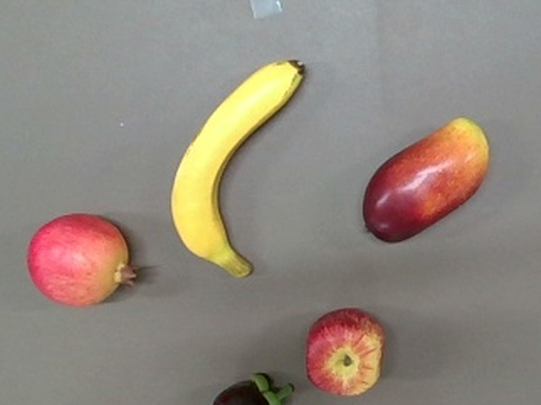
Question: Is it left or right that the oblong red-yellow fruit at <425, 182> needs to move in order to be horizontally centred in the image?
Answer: left

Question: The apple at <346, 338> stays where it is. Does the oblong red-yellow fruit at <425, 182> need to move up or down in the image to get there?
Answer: down

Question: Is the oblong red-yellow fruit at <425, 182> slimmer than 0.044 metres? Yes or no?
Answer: No

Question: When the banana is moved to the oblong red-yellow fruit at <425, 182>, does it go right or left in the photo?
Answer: right

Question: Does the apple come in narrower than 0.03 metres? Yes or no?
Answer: No

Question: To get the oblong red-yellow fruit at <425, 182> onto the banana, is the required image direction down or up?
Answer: up

